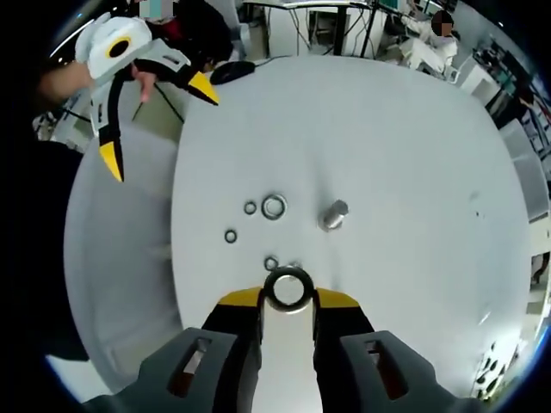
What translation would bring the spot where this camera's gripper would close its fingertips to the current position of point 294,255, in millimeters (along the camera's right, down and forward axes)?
(12, -6, 98)

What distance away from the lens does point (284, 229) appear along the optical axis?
0.764ft

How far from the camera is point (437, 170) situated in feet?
0.79

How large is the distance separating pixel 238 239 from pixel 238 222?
2.3 centimetres

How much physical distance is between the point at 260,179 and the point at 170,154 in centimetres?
18.4

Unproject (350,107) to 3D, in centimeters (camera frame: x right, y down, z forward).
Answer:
(12.7, -19.0, 28.4)

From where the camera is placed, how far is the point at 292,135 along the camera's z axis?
27.1 cm

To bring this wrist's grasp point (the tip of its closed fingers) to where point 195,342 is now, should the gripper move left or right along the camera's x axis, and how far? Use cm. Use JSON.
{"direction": "left", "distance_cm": 3.5}

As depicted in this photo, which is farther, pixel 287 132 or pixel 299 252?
pixel 287 132

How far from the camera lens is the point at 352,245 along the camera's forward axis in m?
0.22

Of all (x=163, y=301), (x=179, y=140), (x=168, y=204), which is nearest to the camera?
(x=163, y=301)

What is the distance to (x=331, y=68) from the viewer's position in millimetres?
324

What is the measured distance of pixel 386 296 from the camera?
19.9 cm

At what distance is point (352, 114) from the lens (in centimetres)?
27.8

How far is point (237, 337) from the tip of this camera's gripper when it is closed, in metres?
0.08

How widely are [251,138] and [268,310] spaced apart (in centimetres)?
25.1

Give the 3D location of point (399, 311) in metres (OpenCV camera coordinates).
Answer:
(0.165, 0.142, 0.190)

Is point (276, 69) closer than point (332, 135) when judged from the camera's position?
No

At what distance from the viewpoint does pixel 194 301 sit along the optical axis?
214mm

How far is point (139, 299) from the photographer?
200mm

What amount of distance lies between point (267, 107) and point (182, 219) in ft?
0.79

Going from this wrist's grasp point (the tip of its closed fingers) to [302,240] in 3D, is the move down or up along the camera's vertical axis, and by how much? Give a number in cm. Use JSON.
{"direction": "up", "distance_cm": 2.4}

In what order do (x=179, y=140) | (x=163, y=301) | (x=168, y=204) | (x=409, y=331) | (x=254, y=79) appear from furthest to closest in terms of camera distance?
(x=254, y=79)
(x=179, y=140)
(x=168, y=204)
(x=163, y=301)
(x=409, y=331)

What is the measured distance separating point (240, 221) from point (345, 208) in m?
0.14

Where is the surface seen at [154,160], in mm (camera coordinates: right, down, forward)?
(-219, -87, 252)

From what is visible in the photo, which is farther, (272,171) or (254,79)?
(254,79)

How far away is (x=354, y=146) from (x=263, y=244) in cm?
20.0
